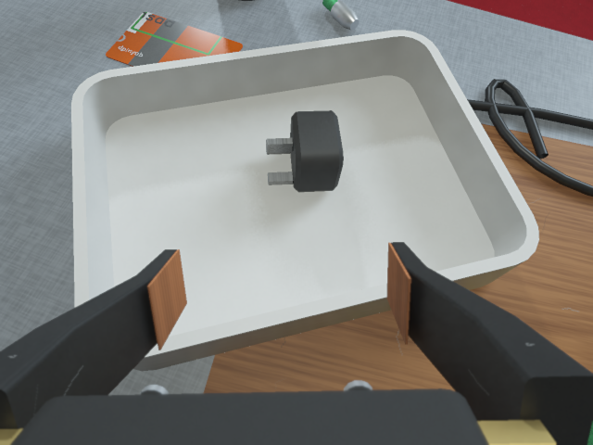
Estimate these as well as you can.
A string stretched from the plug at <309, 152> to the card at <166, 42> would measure 6.5 in.
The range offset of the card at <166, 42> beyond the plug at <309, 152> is 3.4 in.
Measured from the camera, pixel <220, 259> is 8.7 in away.
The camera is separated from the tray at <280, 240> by 8.9 in.
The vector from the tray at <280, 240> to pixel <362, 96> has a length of 4.9 in.
